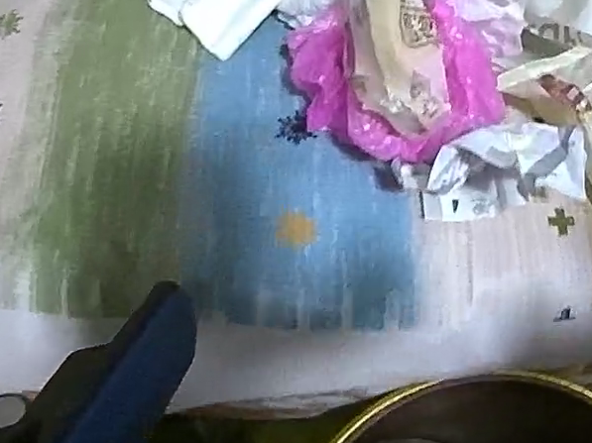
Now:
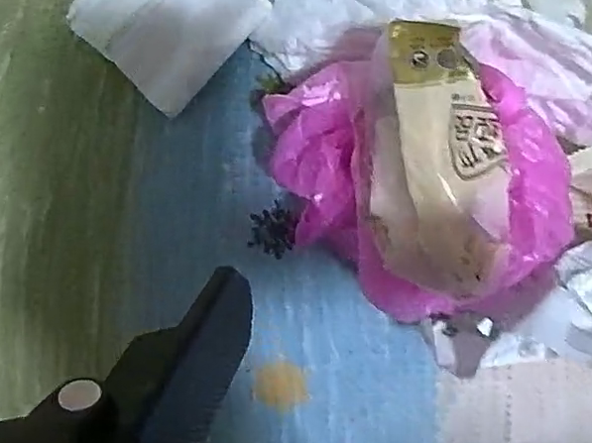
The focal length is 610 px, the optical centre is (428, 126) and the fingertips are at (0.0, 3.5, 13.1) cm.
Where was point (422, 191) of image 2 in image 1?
[384, 53]
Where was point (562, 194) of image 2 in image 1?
[487, 74]
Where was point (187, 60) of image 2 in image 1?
[234, 23]
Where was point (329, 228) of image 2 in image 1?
[330, 109]
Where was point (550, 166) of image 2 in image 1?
[473, 49]
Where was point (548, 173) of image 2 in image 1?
[473, 55]
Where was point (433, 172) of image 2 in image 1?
[390, 40]
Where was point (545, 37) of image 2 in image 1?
out of view
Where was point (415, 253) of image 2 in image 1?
[382, 96]
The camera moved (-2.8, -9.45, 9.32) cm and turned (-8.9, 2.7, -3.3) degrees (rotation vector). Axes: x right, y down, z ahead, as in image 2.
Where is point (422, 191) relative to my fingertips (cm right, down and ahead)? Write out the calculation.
Match in image 1: (384, 53)
Lens distortion: small
Without the rotation = (384, 53) rotated by (8.9, -2.7, 3.3) degrees = (360, -50)
Disparity in y = -50 − 191 = -241 px
Pixels from centre = -50 − 126 = -176 px
Depth = (focal length × move down − pixels from centre × move ahead) ÷ disparity = (610 × (-9.45) − (-176) × 9.32) ÷ (-241) = (-5764.5 − (-1640.32)) ÷ (-241) = -4124.18 ÷ (-241) = 17.1 cm
Right of the camera = (x − centre x) × depth ÷ focal length = (422 − 428) × 17.1 ÷ 610 = -0.2 cm
Down from the camera = (y − centre y) × depth ÷ focal length = (191 − 126) × 17.1 ÷ 610 = 1.8 cm
From the fingertips = (right, down, depth) − fingertips = (-0.2, 1.8, 17.1) − (0.0, 3.5, 13.1) = (-0.2, -1.7, 4.0) cm
If I closed now, would that point be between the fingertips? no
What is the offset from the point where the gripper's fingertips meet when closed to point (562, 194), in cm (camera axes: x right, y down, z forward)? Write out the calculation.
Match in image 1: (487, 74)
Lens distortion: small
Without the rotation = (487, 74) rotated by (8.9, -2.7, 3.3) degrees = (465, -20)
Disparity in y = -20 − 194 = -214 px
Pixels from centre = -20 − 126 = -146 px
Depth = (focal length × move down − pixels from centre × move ahead) ÷ disparity = (610 × (-9.45) − (-146) × 9.32) ÷ (-214) = (-5764.5 − (-1360.72)) ÷ (-214) = -4403.78 ÷ (-214) = 20.6 cm
Right of the camera = (x − centre x) × depth ÷ focal length = (562 − 428) × 20.6 ÷ 610 = 4.5 cm
Down from the camera = (y − centre y) × depth ÷ focal length = (194 − 126) × 20.6 ÷ 610 = 2.3 cm
From the fingertips = (right, down, depth) − fingertips = (4.5, 2.3, 20.6) − (0.0, 3.5, 13.1) = (4.5, -1.2, 7.5) cm
If I closed now, would that point be between the fingertips? no
